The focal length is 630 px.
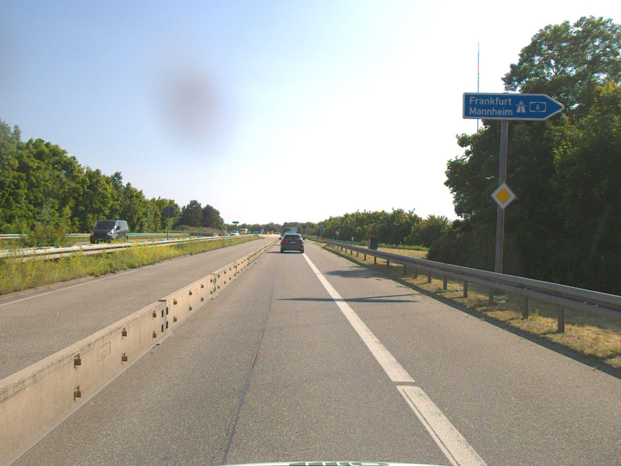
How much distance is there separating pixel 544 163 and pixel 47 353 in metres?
24.5

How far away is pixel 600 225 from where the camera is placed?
24.3 metres

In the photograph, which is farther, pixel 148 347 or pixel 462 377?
pixel 148 347

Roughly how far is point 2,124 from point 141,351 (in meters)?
52.0

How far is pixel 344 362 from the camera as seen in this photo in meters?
7.78

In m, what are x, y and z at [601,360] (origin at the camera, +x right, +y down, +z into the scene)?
(3.68, 1.53, 7.95)

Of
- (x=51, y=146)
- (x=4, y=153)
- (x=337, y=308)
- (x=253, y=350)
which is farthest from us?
(x=51, y=146)

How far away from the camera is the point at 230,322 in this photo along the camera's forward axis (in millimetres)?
11016

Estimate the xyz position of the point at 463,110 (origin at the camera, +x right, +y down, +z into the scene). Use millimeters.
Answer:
(4563, -3471, 18732)

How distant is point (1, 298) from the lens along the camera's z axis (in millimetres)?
13852

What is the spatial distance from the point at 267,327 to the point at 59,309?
4.80m

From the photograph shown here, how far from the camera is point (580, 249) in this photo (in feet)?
81.0

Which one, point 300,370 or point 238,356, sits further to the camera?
point 238,356

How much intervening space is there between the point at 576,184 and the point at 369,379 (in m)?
20.5

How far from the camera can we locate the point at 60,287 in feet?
56.0

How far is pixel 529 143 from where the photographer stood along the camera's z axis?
28813mm

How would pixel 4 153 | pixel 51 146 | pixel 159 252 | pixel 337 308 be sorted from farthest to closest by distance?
pixel 51 146 > pixel 4 153 > pixel 159 252 > pixel 337 308

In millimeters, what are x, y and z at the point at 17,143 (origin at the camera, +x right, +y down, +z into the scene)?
(-24445, -7131, 52063)

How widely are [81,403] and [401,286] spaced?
14.6 m

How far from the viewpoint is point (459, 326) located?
10927 mm

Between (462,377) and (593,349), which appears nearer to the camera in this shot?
(462,377)

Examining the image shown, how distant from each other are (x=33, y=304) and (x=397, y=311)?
778cm

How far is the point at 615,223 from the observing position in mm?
23737
